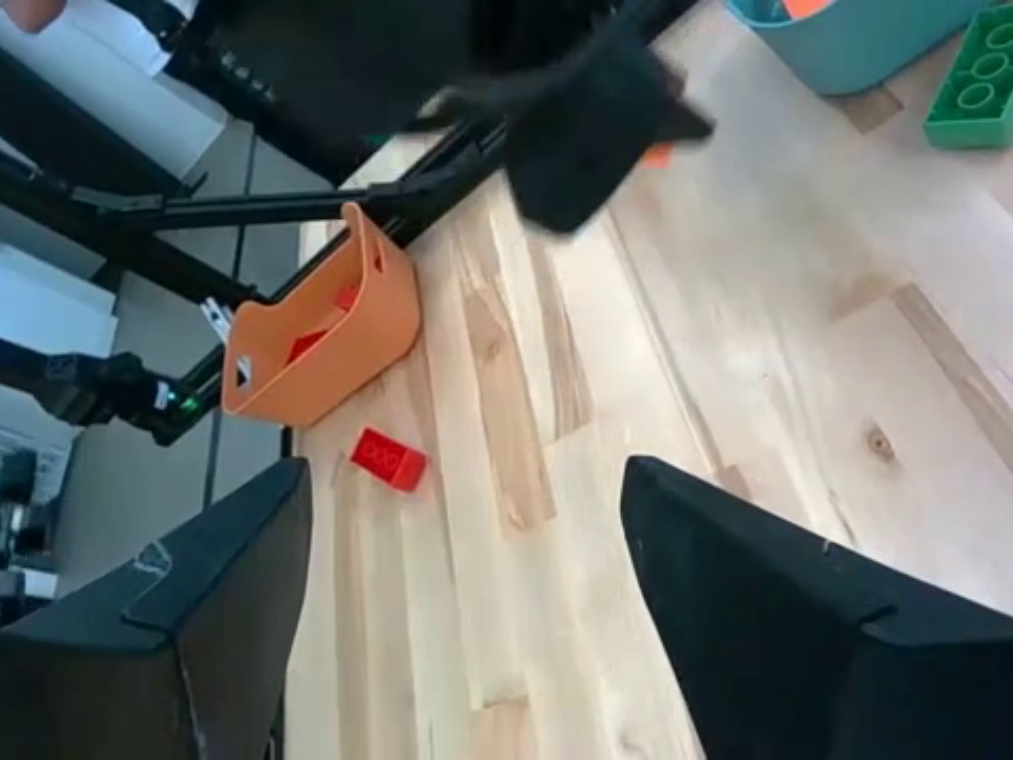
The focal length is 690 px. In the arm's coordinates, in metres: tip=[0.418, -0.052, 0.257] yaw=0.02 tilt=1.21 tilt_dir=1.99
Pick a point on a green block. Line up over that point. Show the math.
Green block: pixel (986, 93)
Where the gripper would land: (953, 733)
Offset right in the image ≈ 0.128 m
Offset up in the image ≈ 0.246 m
Image right, in the arm's axes = (cos(yaw), sin(yaw)) = (cos(0.02), sin(0.02)) = (1.000, 0.020)
Image up, in the arm's axes = (-sin(yaw), cos(yaw)) = (-0.020, 1.000)
Move = offset right * image right + offset up * image up = 0.128 * (1.000, 0.020) + 0.246 * (-0.020, 1.000) = (0.123, 0.249) m
Goal = tip + move = (0.418, -0.052) + (0.123, 0.249) = (0.541, 0.197) m
Length of the move = sqrt(0.123^2 + 0.249^2) = 0.278 m
Lined up already (within 0.02 m)? 0.278 >= 0.02, so no
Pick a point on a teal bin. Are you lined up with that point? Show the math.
Teal bin: pixel (847, 45)
Where the gripper would land: (953, 733)
Offset right in the image ≈ 0.096 m (measured in the arm's xy plane; from this camera angle, the point appears left of the landing spot)
Offset up in the image ≈ 0.295 m
Image right, in the arm's axes = (cos(yaw), sin(yaw)) = (cos(0.02), sin(0.02)) = (1.000, 0.020)
Image up, in the arm's axes = (-sin(yaw), cos(yaw)) = (-0.020, 1.000)
Move = offset right * image right + offset up * image up = 0.096 * (1.000, 0.020) + 0.295 * (-0.020, 1.000) = (0.090, 0.297) m
Goal = tip + move = (0.418, -0.052) + (0.090, 0.297) = (0.508, 0.245) m
Length of the move = sqrt(0.090^2 + 0.297^2) = 0.310 m
Lined up (within 0.02 m)? 0.310 >= 0.02, so no
